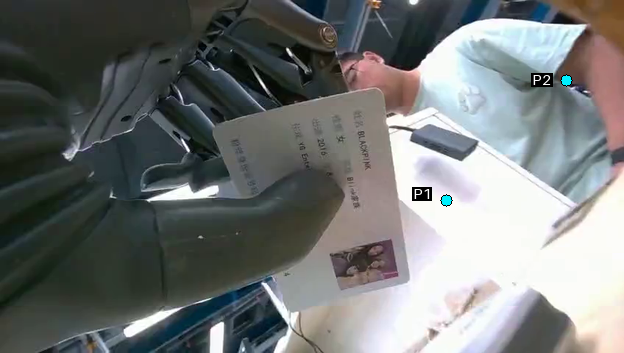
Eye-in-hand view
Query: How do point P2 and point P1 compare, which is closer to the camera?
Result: point P1
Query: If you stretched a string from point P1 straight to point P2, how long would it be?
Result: 0.464 m
